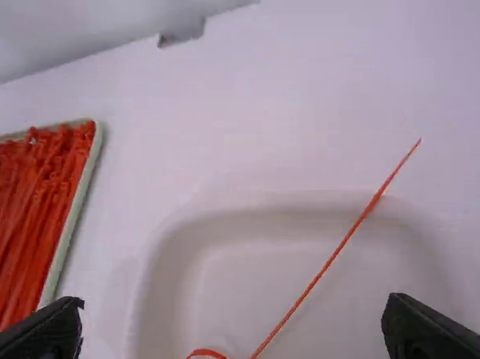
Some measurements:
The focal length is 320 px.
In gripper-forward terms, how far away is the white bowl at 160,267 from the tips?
11.1 centimeters
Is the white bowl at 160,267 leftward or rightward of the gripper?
left
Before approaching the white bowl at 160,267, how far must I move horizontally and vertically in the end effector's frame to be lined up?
5.2 centimeters to the left, then 7.1 centimeters down
